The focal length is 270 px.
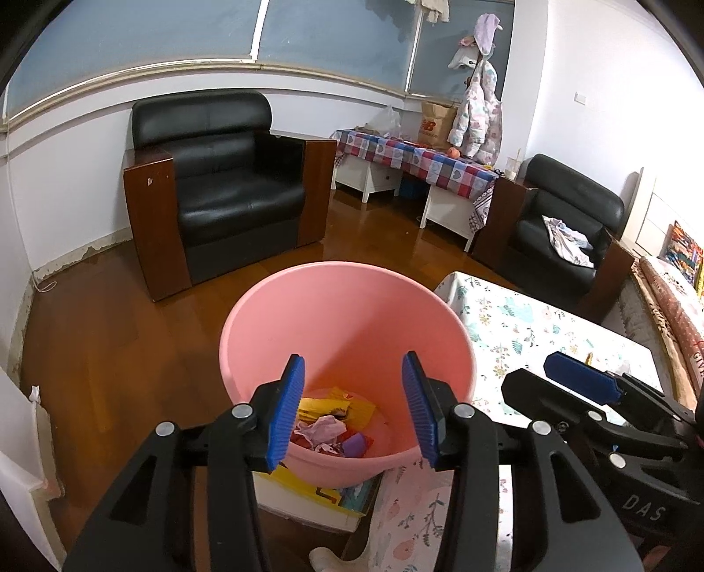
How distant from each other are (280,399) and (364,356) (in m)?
0.293

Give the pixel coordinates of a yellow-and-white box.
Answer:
(308, 493)

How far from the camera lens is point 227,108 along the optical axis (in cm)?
108.5

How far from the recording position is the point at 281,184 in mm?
1085

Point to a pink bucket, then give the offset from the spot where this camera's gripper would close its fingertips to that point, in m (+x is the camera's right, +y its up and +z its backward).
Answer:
[352, 308], offset (0.000, 0.012, -0.204)

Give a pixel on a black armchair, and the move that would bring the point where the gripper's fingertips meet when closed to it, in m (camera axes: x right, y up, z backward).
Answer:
[229, 176], offset (-0.580, 0.567, -0.969)

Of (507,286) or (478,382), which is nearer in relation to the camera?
(478,382)

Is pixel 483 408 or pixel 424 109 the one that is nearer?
pixel 483 408

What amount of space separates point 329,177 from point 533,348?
3.669 ft

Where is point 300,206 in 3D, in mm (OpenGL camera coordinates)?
(-230, 366, -1129)

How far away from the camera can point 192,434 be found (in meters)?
0.067

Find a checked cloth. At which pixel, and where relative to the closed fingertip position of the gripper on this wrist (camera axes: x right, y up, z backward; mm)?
[423, 154], offset (439, 883, -1379)

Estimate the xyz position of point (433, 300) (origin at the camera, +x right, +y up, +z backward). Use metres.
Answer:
(0.086, -0.011, -0.282)

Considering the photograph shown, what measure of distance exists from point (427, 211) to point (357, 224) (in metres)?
0.483

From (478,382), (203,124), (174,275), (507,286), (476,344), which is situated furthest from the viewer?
(507,286)

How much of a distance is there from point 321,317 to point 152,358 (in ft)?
2.420

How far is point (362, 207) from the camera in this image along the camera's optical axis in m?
1.938

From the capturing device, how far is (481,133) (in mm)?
1437

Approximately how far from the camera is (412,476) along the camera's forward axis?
0.207 metres

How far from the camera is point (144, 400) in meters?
0.574

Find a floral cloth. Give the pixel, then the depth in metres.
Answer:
(528, 326), 0.327 metres

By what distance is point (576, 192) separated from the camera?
1.261 m
